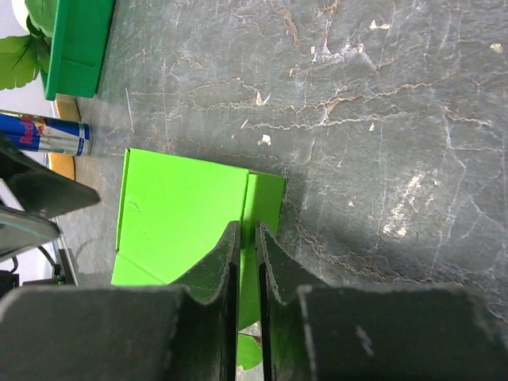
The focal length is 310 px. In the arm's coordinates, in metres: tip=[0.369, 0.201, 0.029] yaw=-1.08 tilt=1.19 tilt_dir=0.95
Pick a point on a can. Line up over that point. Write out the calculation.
Can: pixel (37, 134)
Spot straight below the gripper: (247, 228)
Offset right in the picture ~ -0.389 m
Offset up in the picture ~ 0.125 m
Picture right, in the arm's axes = (cos(yaw), sin(yaw)) = (cos(-1.08), sin(-1.08)) = (0.471, -0.882)
Picture up, in the arm's axes = (-sin(yaw), cos(yaw)) = (0.882, 0.471)
Move = offset right * picture right + offset up * picture up = -0.389 * (0.471, -0.882) + 0.125 * (0.882, 0.471) = (-0.073, 0.402) m
Goal = tip + move = (0.369, 0.201) + (-0.073, 0.402) = (0.296, 0.603) m
Length of the move = sqrt((-0.073)**2 + 0.402**2) = 0.409 m
Already lined up (within 0.02 m)? 0.409 >= 0.02, so no
